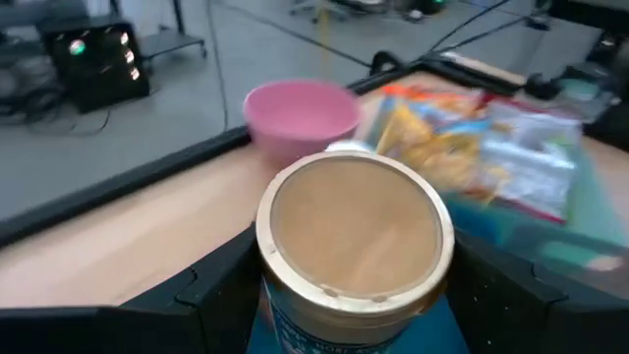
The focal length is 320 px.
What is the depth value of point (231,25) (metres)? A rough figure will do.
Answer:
About 3.68 m.
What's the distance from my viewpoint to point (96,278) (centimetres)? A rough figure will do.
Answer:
28 cm or so.
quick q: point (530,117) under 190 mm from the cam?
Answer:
no
